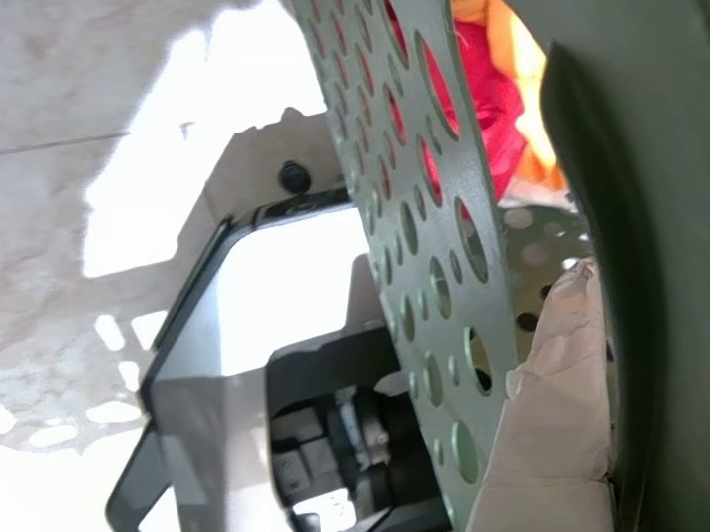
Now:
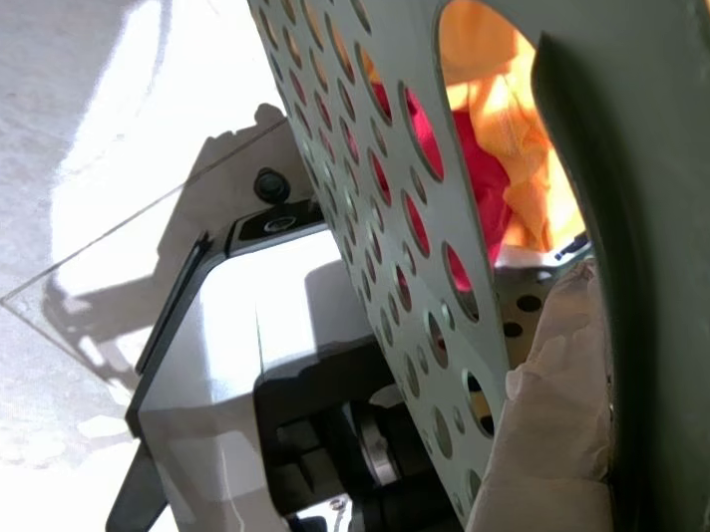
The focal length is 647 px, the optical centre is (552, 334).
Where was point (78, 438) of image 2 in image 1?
[86, 423]
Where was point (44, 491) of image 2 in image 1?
[48, 479]
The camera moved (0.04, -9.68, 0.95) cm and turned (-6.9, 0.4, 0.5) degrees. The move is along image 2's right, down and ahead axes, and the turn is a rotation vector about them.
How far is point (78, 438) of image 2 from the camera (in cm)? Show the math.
Match in image 1: (86, 423)
Lens distortion: small
Without the rotation = (86, 423) rotated by (6.9, -0.4, -0.5) degrees = (84, 349)
Parallax in y = 349 − 438 = -89 px
Pixels from centre = 349 − 334 = 15 px
Depth = (focal length × move down − pixels from centre × move ahead) / parallax = (647 × (-9.68) − 15 × 0.95) / (-89) = (-6262.96 − 14.25) / (-89) = -6277.21 / (-89) = 70.5 cm
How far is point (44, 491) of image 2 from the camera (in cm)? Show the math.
Match in image 1: (48, 479)
Lens distortion: small
Without the rotation = (48, 479) rotated by (6.9, -0.4, -0.5) degrees = (52, 404)
Parallax in y = 404 − 491 = -87 px
Pixels from centre = 404 − 334 = 70 px
Depth = (focal length × move down − pixels from centre × move ahead) / parallax = (647 × (-9.68) − 70 × 0.95) / (-87) = (-6262.96 − 66.5) / (-87) = -6329.46 / (-87) = 72.8 cm
